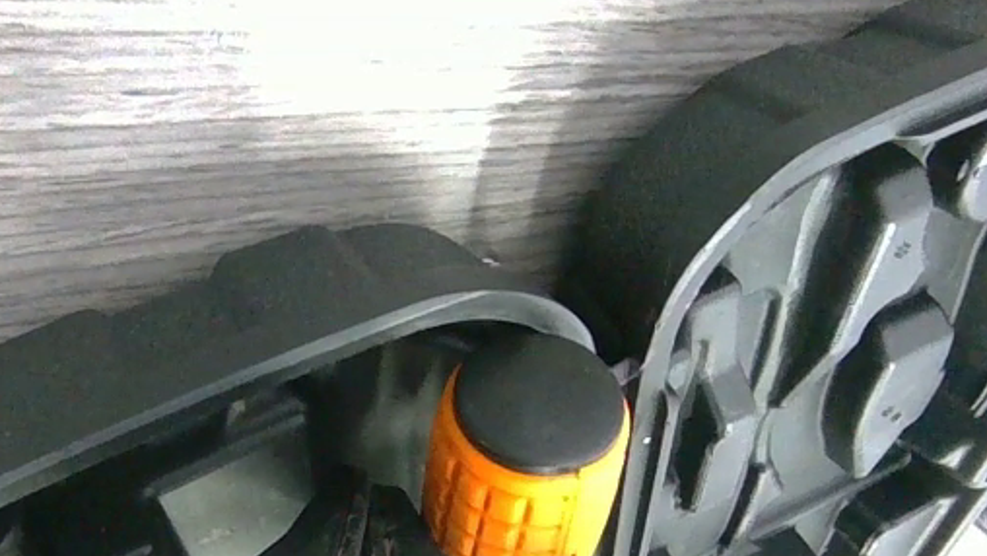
Relative to the hand, does the large orange-handled screwdriver at x=527, y=453 fall on the left or right?
Right!

How far left or right should I steer the arm to line up with the tool case at x=881, y=226? Round it.
Roughly 10 cm right.

How much does the wrist need to advance for the fingertips to be even with the tool case at x=881, y=226? Round it.
Estimated 4 cm.

